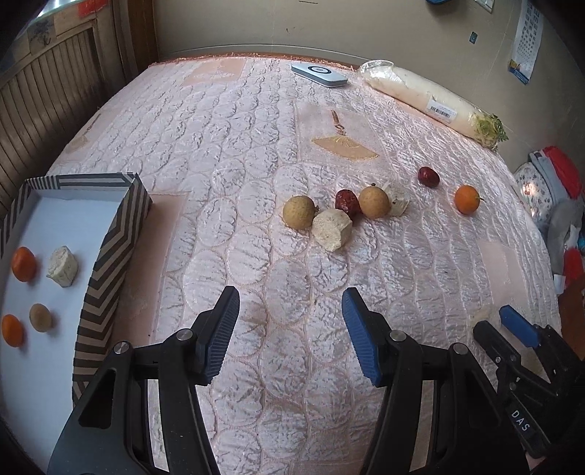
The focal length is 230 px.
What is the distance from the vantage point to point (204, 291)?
136 millimetres

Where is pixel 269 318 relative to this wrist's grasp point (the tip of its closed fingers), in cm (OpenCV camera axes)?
(-1.2, 1.4, 0.4)

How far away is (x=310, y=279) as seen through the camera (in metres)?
0.150

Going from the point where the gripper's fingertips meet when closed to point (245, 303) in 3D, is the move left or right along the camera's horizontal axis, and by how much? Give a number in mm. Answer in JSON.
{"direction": "left", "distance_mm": 27}

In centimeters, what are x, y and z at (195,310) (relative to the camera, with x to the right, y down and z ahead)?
(-5.9, 4.6, 12.9)

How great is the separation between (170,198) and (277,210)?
90mm

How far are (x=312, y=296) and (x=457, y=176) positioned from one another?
26.7 cm

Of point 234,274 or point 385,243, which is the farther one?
point 385,243

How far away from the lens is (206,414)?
97 mm

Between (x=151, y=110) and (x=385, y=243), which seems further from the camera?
(x=151, y=110)

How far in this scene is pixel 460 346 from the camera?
6.2cm

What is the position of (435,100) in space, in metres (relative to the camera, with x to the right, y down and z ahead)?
(0.257, -0.244, 0.278)

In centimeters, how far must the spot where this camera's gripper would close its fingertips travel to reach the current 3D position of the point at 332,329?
3.6

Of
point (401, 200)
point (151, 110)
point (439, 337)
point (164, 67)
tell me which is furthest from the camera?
point (164, 67)

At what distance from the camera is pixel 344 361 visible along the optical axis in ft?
0.408

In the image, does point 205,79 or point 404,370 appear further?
point 205,79

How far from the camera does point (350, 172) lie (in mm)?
207

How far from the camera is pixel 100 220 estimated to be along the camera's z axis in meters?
0.148

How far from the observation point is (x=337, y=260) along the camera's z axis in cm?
15.7

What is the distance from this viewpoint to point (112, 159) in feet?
0.614

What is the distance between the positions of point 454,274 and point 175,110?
37.4cm

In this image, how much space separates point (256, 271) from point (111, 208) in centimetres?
14.6

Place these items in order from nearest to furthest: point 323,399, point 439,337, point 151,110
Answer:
point 323,399
point 439,337
point 151,110

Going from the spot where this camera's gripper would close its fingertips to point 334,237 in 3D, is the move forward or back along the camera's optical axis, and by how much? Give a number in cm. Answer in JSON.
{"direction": "forward", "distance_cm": 1.9}

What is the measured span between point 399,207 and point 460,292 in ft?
0.318

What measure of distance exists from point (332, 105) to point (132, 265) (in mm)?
308

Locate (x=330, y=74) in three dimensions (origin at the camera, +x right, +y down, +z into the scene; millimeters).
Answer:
(71, -283, 308)
